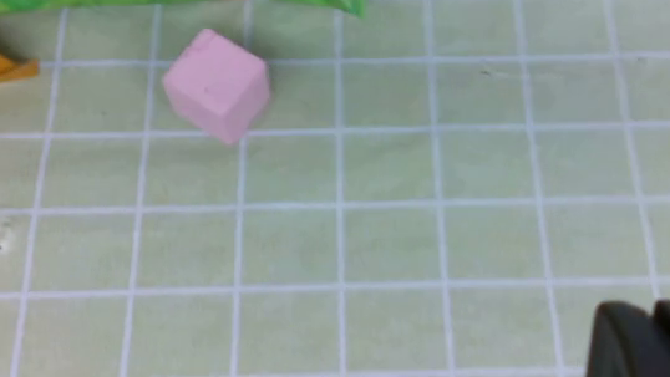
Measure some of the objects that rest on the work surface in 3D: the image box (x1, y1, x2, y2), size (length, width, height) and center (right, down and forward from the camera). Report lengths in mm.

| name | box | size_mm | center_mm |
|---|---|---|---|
| pink cube | [163, 30, 270, 144] | [40, 38, 36] | [-56, -46, 370] |

